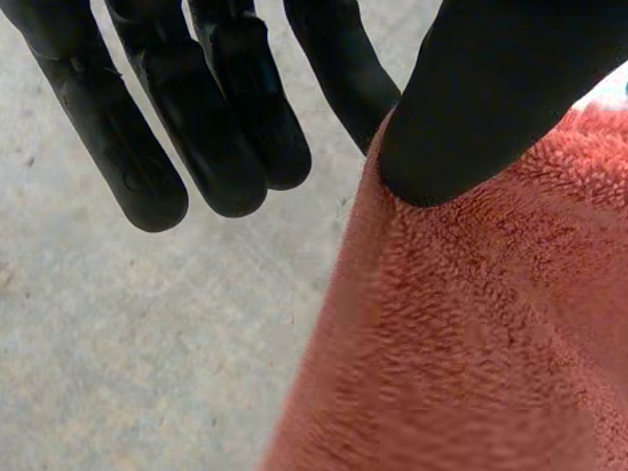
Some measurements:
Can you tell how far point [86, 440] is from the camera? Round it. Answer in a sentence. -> Relative to the camera, point [86, 440] sits at a depth of 61 cm.
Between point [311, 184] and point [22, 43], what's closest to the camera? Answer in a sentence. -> Of the two, point [311, 184] and point [22, 43], the one nearest the camera is point [22, 43].
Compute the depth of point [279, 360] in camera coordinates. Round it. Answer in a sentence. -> The depth of point [279, 360] is 71 cm.
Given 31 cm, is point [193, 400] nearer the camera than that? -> No
